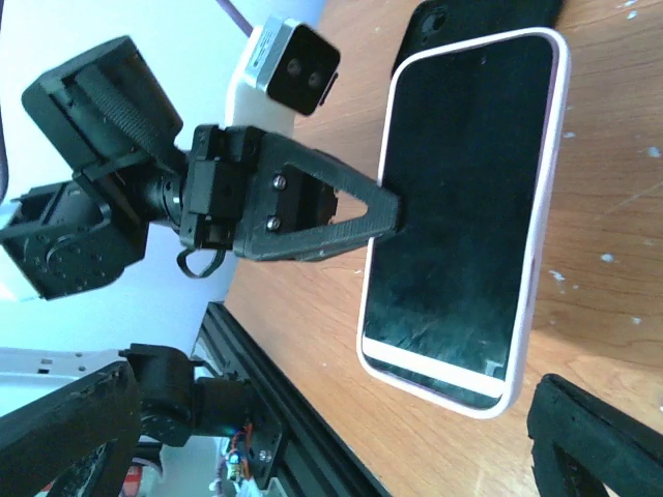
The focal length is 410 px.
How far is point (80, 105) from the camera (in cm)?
22.3
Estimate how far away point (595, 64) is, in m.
0.235
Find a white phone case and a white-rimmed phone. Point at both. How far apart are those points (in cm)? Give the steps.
White phone case: at (390, 354), depth ≈ 18.3 cm
White-rimmed phone: at (468, 157), depth ≈ 16.3 cm
Gap in the image plane ≈ 8.9 cm
Depth gap = 18.3 - 16.3 = 2.0 cm
Distance = √(gap in the image plane² + depth gap²) = √(8.9² + 2.0²) = 9.1 cm
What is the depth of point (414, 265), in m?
0.178
